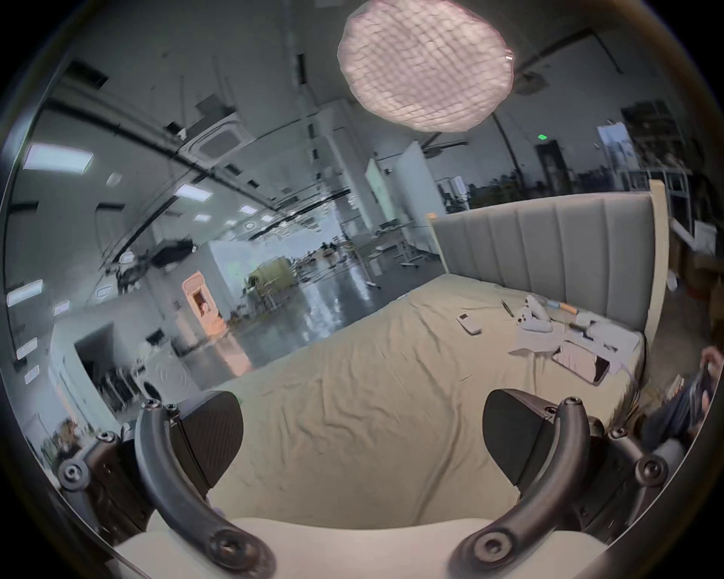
farther from camera: point (398, 126) or point (290, 452)?
1) point (290, 452) 2) point (398, 126)
2)
how far is it point (463, 452) to point (226, 317)
1) 5.57 m 2) 7.83 m 3) 11.01 m 4) 15.48 m
2)
depth of point (226, 317) relative to point (213, 372), how much more
1) 7.13 m 2) 3.44 m
2)
